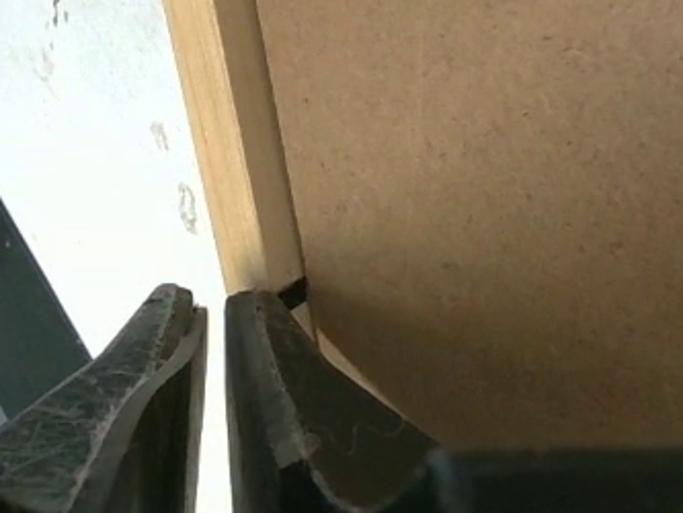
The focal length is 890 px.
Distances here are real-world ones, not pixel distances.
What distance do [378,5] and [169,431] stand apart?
0.205 ft

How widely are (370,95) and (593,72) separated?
0.120ft

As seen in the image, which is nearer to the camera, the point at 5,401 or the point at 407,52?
the point at 407,52

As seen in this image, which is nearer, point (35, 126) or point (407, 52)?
point (407, 52)

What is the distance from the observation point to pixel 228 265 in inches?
6.45

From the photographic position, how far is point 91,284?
261 mm

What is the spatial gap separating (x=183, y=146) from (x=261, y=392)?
0.319 ft

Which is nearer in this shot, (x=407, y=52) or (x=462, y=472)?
(x=462, y=472)

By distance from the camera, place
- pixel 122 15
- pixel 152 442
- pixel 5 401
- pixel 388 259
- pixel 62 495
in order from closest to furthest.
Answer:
pixel 62 495 < pixel 152 442 < pixel 388 259 < pixel 122 15 < pixel 5 401

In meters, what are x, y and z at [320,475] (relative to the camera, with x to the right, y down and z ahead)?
(-0.002, 0.017, 0.072)

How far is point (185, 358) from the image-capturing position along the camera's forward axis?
4.60 inches

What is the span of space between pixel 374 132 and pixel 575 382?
0.143ft

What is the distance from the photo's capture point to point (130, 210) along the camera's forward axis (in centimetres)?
21.9

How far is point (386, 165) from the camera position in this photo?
0.13m

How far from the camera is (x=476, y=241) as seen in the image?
12.4cm

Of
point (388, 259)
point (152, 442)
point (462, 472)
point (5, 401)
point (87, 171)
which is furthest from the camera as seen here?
point (5, 401)

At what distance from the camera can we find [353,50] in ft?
0.42

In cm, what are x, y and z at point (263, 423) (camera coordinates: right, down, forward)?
(-0.8, 1.7, 9.4)

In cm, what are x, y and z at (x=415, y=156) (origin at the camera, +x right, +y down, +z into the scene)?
(1.0, -1.4, 12.6)

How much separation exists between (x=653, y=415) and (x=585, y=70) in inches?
1.69

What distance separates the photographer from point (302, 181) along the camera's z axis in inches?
5.83

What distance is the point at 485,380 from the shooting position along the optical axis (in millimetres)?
134

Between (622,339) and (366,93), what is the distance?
0.05m
